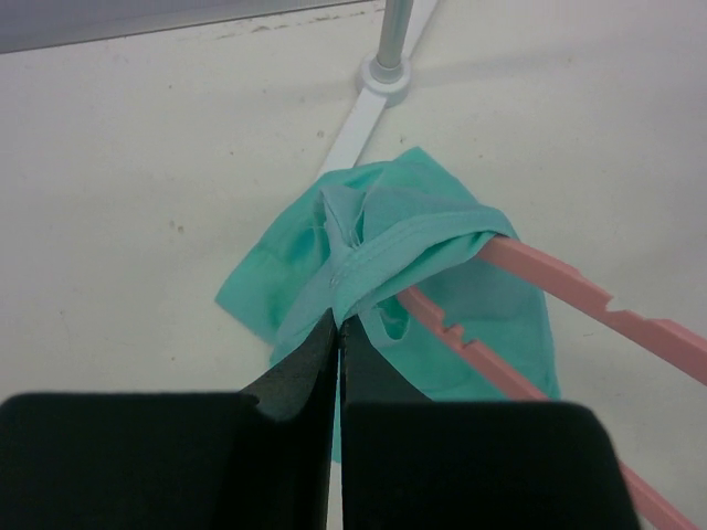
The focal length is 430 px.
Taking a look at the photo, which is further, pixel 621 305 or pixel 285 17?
pixel 285 17

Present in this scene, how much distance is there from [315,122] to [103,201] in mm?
245

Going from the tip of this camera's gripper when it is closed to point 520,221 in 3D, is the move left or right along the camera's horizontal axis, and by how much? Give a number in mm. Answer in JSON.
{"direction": "right", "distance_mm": 180}

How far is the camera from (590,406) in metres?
0.42

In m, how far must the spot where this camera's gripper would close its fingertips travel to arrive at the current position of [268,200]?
0.34

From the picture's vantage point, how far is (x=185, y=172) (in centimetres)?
46.6

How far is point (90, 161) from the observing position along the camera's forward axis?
1.532ft

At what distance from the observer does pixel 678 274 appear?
1.483 ft

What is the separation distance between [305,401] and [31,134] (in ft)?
1.84

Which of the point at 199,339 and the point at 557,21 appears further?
the point at 557,21

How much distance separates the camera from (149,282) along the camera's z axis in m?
0.44

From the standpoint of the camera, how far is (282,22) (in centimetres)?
50.6

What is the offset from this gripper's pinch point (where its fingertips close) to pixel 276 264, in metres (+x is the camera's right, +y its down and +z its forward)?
(-0.076, -0.028, 0.283)

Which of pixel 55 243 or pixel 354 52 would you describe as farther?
pixel 354 52

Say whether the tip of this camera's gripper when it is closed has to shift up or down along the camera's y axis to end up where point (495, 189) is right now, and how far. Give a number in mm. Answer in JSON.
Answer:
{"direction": "up", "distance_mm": 111}

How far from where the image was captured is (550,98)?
1.612 ft

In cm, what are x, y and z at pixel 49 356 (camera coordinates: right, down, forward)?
(-31.1, 8.8, 42.5)

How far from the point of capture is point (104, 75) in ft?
1.60

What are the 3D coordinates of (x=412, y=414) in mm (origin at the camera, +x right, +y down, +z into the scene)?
(4, 12, 34)

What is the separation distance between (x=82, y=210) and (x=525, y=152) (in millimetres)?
486

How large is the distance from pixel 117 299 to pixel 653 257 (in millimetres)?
564

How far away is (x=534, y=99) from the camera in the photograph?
49.1cm

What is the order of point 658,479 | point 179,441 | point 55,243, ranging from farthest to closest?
point 55,243
point 658,479
point 179,441

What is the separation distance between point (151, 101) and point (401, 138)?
0.28 meters

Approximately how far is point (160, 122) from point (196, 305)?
21.3 centimetres

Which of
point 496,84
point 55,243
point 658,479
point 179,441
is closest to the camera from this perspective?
point 179,441

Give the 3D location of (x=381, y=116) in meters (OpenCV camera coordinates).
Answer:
(0.024, -0.171, 0.483)
